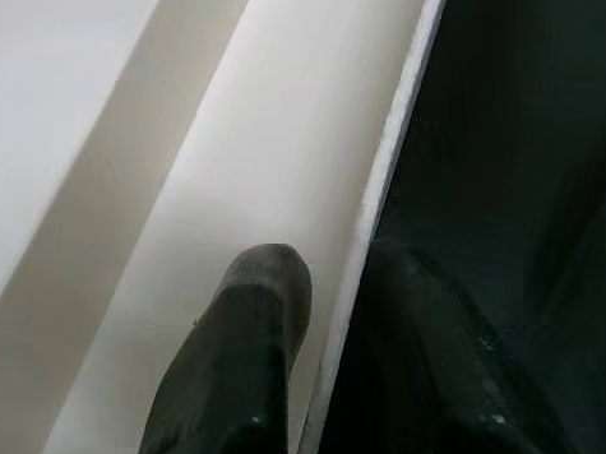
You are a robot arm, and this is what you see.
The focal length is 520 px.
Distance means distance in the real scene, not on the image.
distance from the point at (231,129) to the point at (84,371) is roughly 0.077 m
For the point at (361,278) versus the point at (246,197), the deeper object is the point at (246,197).
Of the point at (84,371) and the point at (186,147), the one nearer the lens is the point at (84,371).
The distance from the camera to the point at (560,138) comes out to 0.133 m.
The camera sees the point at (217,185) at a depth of 0.145 m.
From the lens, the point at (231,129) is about 0.152 m away.
